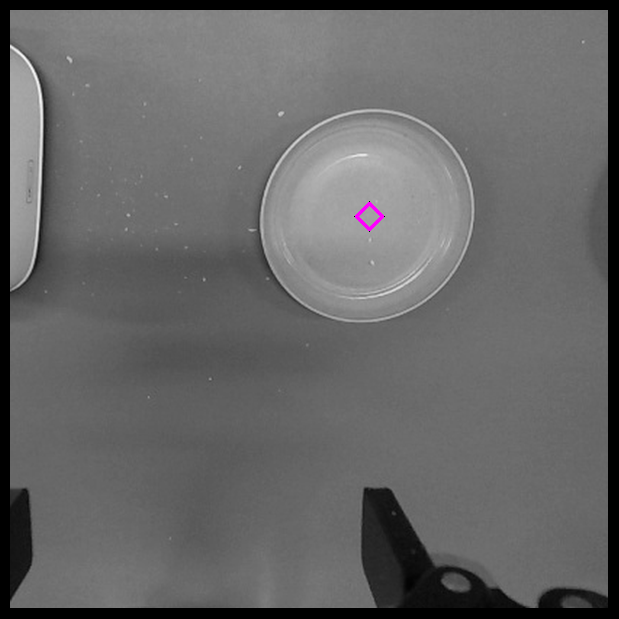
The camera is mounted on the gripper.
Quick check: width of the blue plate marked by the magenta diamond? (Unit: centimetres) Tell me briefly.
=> Around 19.9 cm across.
